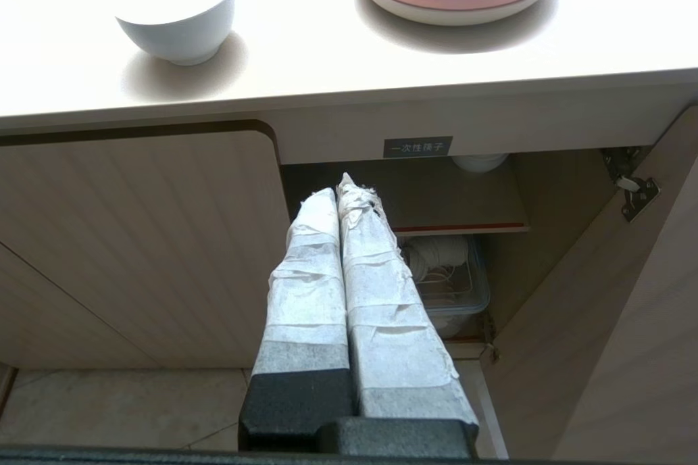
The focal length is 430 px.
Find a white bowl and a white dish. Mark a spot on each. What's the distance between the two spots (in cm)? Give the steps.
White bowl: pixel (175, 13), depth ≈ 35.3 cm
White dish: pixel (430, 16), depth ≈ 37.8 cm
Offset in the image plane ≈ 21.7 cm
Depth offset = 37.8 - 35.3 = 2.5 cm
Total distance = sqrt(offset in the image plane^2 + depth offset^2) = sqrt(21.7^2 + 2.5^2) = 21.8 cm
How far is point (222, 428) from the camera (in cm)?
108.3
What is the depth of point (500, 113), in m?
0.395
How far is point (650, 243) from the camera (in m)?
0.469
